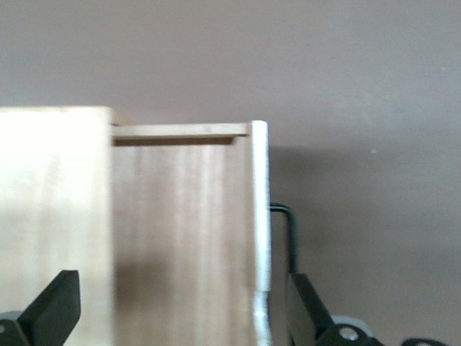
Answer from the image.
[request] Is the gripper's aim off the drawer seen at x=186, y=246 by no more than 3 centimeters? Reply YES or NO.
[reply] NO.
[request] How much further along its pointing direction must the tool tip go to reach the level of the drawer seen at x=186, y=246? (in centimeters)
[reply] About 18.2 centimeters.
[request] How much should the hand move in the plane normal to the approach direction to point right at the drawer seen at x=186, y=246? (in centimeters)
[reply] Left by 1.0 centimeters, then down by 3.9 centimeters.
